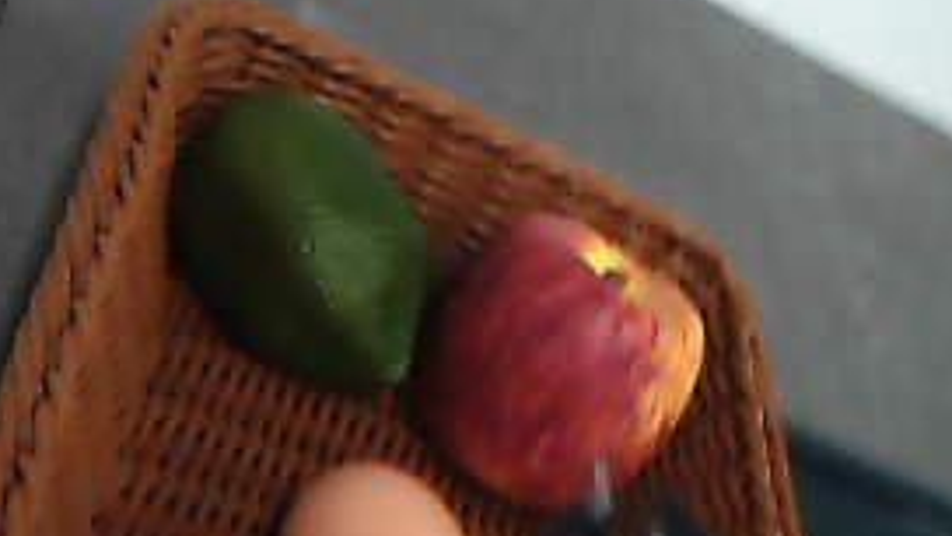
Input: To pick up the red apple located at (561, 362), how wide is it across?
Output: Around 6.8 cm across.
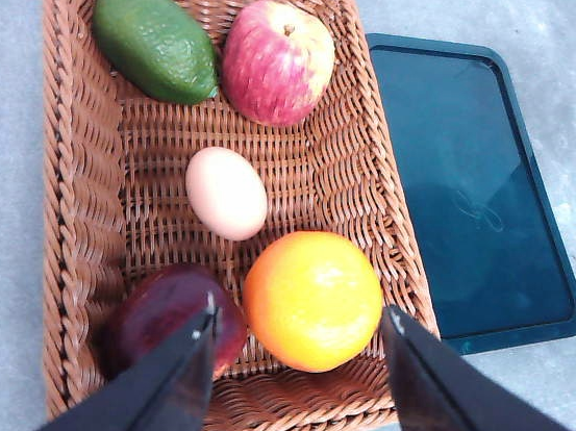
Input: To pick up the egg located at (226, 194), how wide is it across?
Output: Around 5.8 cm across.
